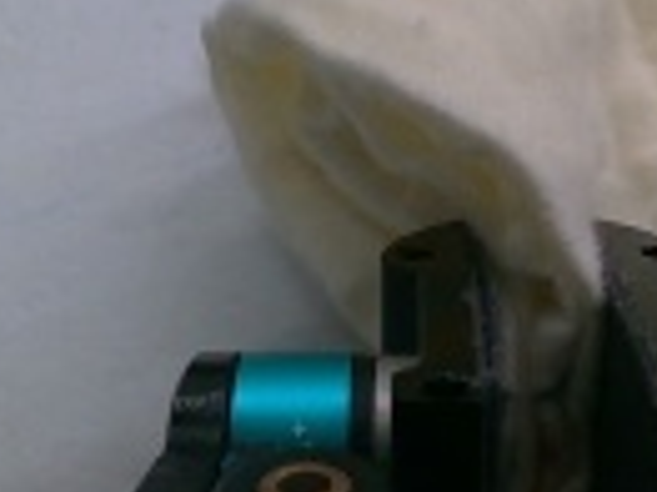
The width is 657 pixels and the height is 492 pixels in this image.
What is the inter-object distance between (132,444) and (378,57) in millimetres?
47

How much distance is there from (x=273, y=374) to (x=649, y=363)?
0.092 feet

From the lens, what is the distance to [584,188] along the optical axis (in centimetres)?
10.2

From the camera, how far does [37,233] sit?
127 millimetres

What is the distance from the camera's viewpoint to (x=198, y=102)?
13.8 cm

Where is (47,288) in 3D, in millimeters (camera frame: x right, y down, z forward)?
(-31, 5, 124)

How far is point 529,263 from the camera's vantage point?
0.096 metres

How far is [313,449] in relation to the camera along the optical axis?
0.079 m

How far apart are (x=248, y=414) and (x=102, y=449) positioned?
1.53 inches

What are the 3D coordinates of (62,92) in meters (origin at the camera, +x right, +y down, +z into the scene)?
(-0.032, -0.019, 0.138)

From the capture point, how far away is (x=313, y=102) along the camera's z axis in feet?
0.356

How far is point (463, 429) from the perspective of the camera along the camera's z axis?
0.246 feet

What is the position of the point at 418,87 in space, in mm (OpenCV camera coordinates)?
(8, -14, 98)

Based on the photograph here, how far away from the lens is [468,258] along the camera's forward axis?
0.311 feet

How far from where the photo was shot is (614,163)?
116 millimetres
